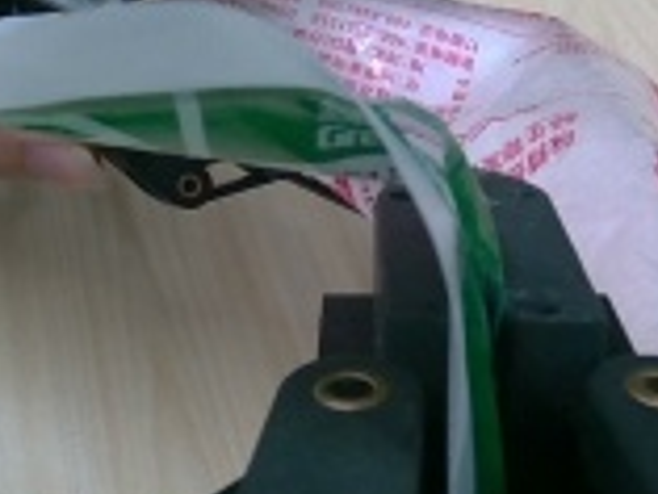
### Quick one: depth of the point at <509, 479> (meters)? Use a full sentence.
The point at <509, 479> has a depth from the camera of 0.080 meters.

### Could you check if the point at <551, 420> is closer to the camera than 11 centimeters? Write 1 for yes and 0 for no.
1

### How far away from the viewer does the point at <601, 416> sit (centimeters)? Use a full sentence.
The distance from the camera to the point at <601, 416> is 7.0 centimeters.

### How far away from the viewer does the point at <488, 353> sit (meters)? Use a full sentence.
The range from the camera to the point at <488, 353> is 0.080 meters.

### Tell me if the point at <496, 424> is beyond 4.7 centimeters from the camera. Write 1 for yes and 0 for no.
1

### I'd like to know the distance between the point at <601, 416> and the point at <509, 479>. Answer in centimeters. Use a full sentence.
Taking depth into account, the point at <601, 416> and the point at <509, 479> are 1.3 centimeters apart.

